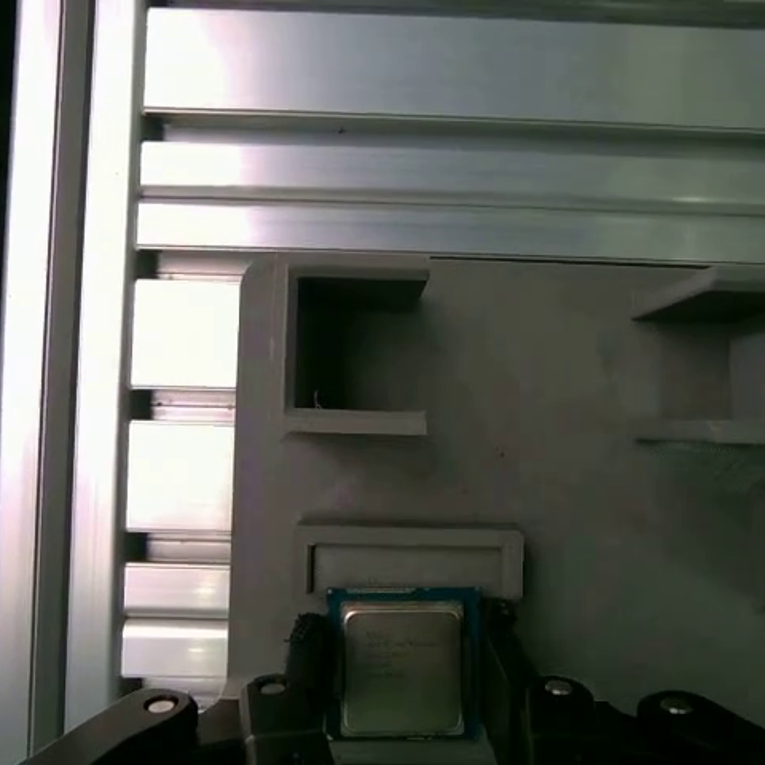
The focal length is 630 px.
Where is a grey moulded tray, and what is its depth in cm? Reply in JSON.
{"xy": [757, 343], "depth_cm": 16.0}
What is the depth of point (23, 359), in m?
0.18
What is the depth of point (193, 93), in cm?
18.3
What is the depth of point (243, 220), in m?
0.18
